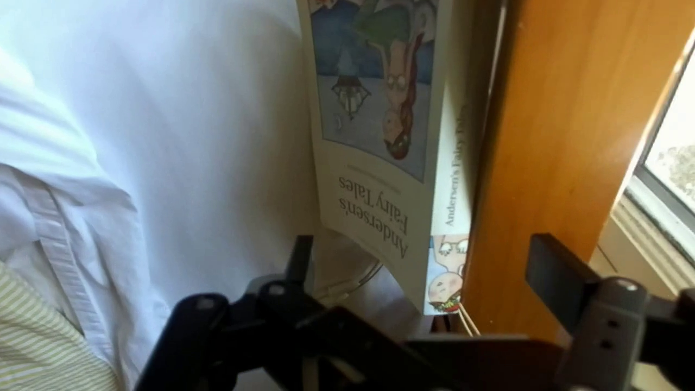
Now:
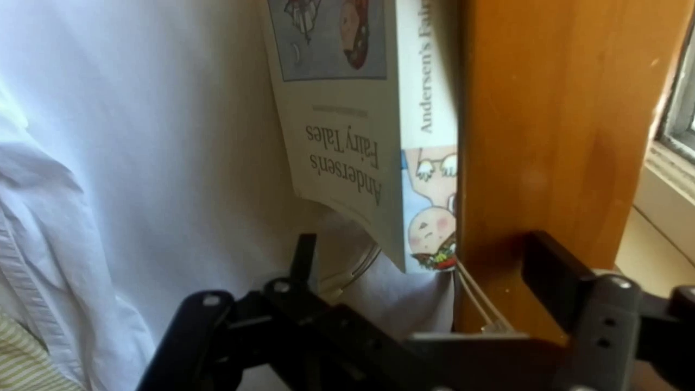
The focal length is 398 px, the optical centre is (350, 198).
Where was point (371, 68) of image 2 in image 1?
[409, 166]
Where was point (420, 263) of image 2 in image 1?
[434, 308]
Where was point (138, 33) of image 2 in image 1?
[201, 91]
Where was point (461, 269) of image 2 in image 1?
[462, 311]
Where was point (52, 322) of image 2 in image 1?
[91, 312]
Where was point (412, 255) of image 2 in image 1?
[430, 302]
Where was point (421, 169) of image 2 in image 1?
[443, 248]
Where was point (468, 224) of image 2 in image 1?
[470, 282]
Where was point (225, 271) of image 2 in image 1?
[249, 275]
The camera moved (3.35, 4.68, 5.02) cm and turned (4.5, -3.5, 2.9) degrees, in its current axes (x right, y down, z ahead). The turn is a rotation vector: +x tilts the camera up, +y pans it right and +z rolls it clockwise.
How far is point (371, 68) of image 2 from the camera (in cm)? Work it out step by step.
Same point in image 1: (409, 166)
Lens distortion: small
With the camera's turn undone = (409, 166) rotated by (-4.5, 3.5, -2.9) degrees = (433, 194)
Parallax in y = 194 - 68 = 126 px
Pixels from centre = 194 - 198 = -4 px
Depth = (focal length * move down - pixels from centre * move ahead) / parallax = (398 * 4.68 - (-4) * 5.02) / 126 = (1862.64 - (-20.08)) / 126 = 1882.72 / 126 = 14.9 cm
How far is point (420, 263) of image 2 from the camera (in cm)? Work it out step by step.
Same point in image 1: (434, 308)
Lens distortion: small
With the camera's turn undone = (434, 308) rotated by (-4.5, 3.5, -2.9) degrees = (469, 339)
Parallax in y = 339 - 263 = 76 px
Pixels from centre = 339 - 198 = 141 px
Depth = (focal length * move down - pixels from centre * move ahead) / parallax = (398 * 4.68 - 141 * 5.02) / 76 = (1862.64 - 707.82) / 76 = 1154.82 / 76 = 15.2 cm
